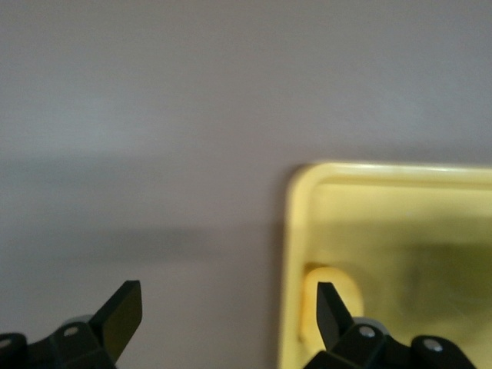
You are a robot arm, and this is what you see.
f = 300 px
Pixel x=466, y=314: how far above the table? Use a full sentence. Relative to the table, the height of pixel x=466, y=314 is 0mm.
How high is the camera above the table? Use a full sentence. The camera is 306mm above the table.
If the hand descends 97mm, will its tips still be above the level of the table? Yes.
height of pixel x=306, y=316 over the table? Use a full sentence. Pixel x=306, y=316 is 30mm above the table.
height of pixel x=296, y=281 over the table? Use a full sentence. Relative to the table, the height of pixel x=296, y=281 is 17mm.
